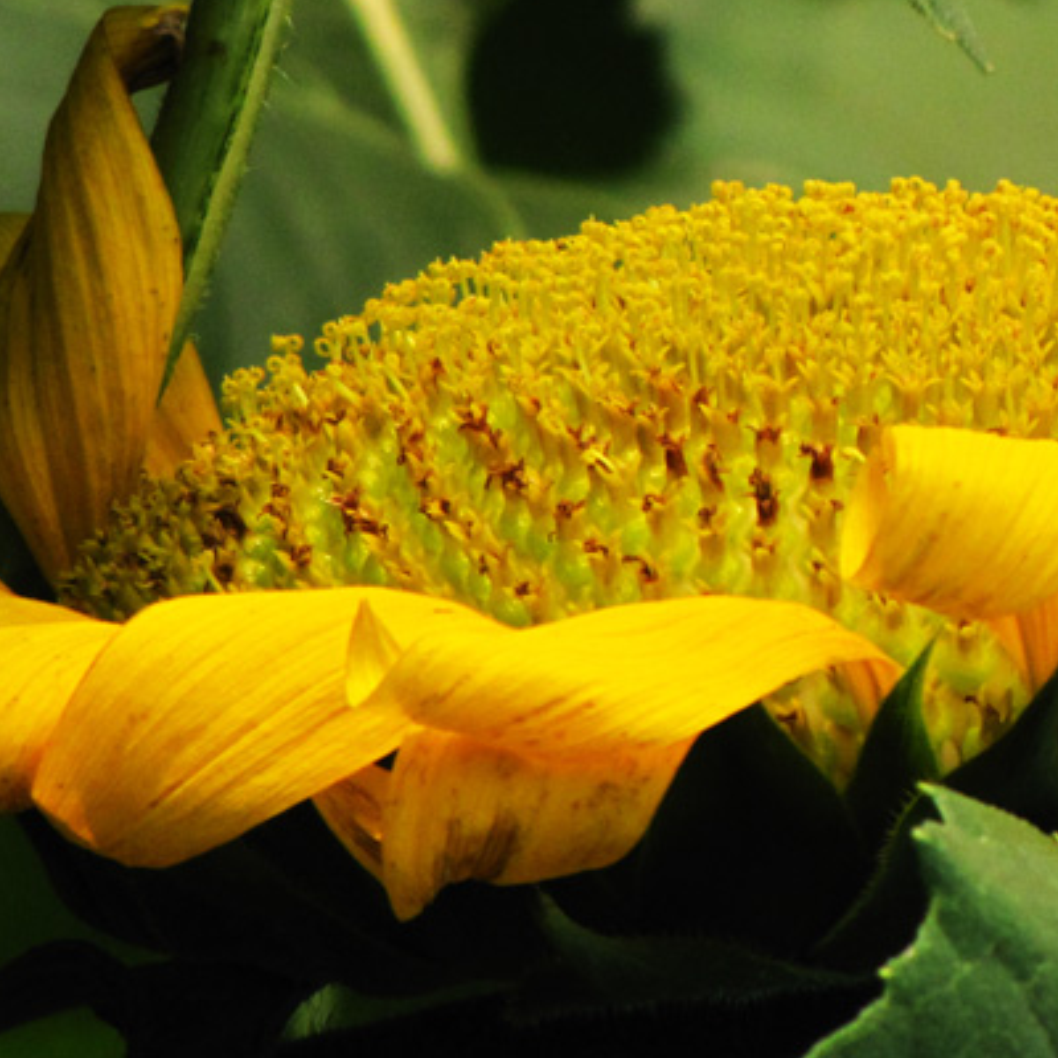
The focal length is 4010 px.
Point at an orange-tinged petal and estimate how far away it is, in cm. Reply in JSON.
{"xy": [83, 313], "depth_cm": 35.4}
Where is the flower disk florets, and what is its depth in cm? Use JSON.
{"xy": [797, 384], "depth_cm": 34.8}
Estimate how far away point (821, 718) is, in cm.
32.8
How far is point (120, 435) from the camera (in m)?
0.360
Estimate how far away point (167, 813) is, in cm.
30.8
